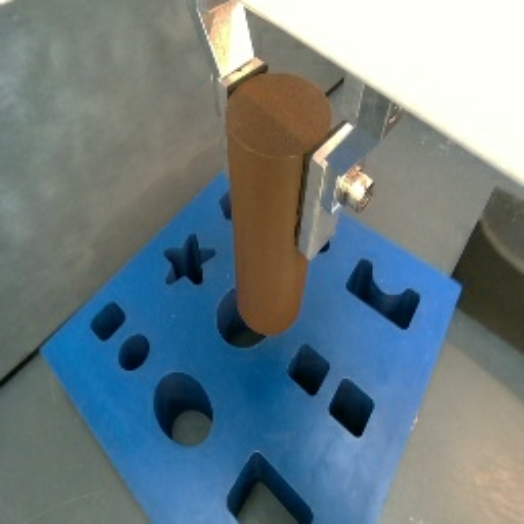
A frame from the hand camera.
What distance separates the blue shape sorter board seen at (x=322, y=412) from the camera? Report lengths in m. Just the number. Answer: 0.204
